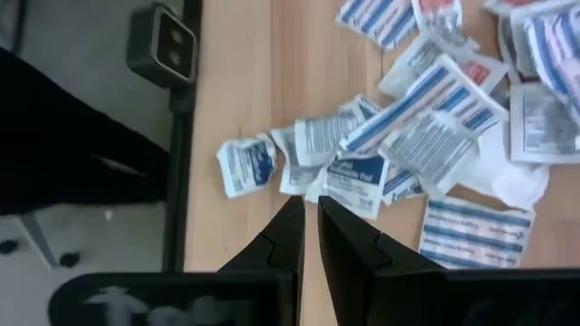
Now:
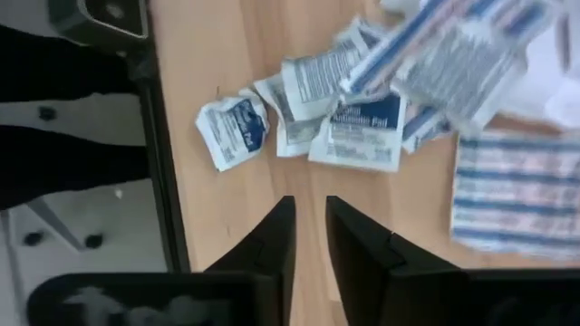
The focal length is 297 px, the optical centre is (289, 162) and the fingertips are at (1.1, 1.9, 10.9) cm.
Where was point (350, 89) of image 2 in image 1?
[346, 147]
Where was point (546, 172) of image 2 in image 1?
[495, 238]
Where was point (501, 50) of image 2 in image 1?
[462, 137]
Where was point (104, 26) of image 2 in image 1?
[165, 68]
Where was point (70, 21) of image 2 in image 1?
[141, 60]
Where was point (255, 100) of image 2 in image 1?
[269, 144]
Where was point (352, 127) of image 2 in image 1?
[343, 178]
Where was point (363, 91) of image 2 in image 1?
[357, 150]
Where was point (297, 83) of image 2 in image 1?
[305, 137]
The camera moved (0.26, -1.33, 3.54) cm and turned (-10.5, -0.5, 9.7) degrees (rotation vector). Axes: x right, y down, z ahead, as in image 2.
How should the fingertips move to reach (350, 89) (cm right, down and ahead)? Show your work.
In image 1: (346, 147)
Lens distortion: small
Without the rotation = (346, 147) rotated by (10.5, 0.5, -9.7) degrees = (342, 81)
Parallax in x = 342 - 350 = -8 px, too small to triangulate
Estimated depth: about 15.7 cm
Right of the camera = (x - centre x) * depth / focal length = (350 - 289) * 15.7 / 297 = 3.2 cm
Down from the camera = (y - centre y) * depth / focal length = (89 - 162) * 15.7 / 297 = -3.9 cm
Offset = (right, down, depth) - fingertips = (3.2, -3.9, 15.7) - (1.1, 1.9, 10.9) = (2.1, -5.8, 4.8) cm
Would closing now pinch that exact spot? no
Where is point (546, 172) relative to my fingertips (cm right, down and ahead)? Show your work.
In image 1: (495, 238)
Lens distortion: small
Without the rotation = (495, 238) rotated by (10.5, 0.5, -9.7) degrees = (500, 147)
Parallax in x = 500 - 546 = -46 px
Pixels from centre = 500 - 289 = 211 px
Depth = (focal length * move right - pixels from centre * move ahead) / parallax = (297 * 0.26 - 211 * 3.54) / (-46) = (77.22 - 746.94) / (-46) = -669.72 / (-46) = 14.6 cm
Right of the camera: about 12.9 cm
Down from the camera: about 0.5 cm
Offset = (right, down, depth) - fingertips = (12.9, 0.5, 14.6) - (1.1, 1.9, 10.9) = (11.8, -1.4, 3.7) cm
Would closing now pinch that exact spot? no
